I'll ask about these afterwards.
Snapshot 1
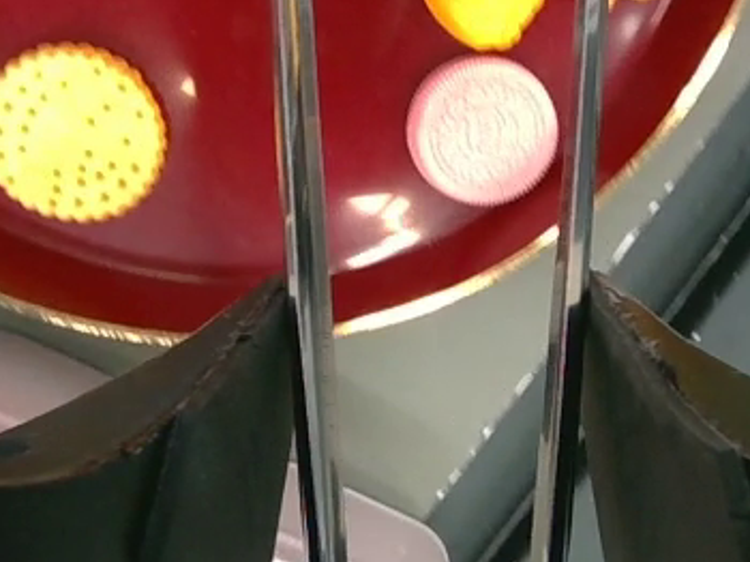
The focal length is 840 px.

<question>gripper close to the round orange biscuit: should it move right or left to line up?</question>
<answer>Left.</answer>
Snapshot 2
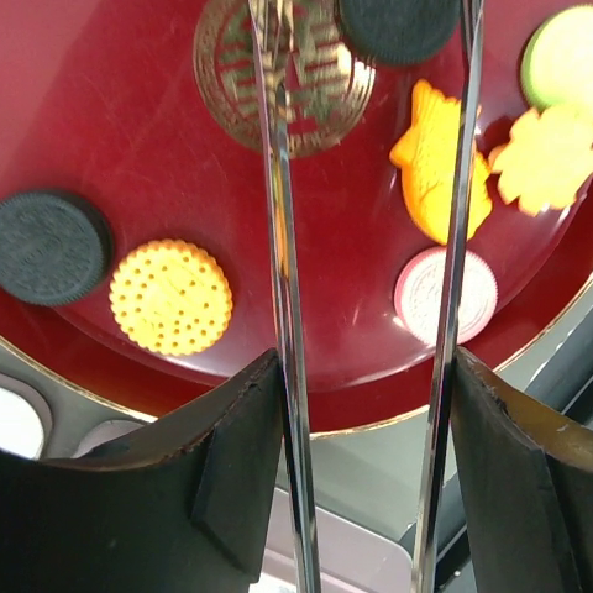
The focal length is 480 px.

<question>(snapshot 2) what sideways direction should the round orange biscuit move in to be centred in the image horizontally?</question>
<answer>Right.</answer>
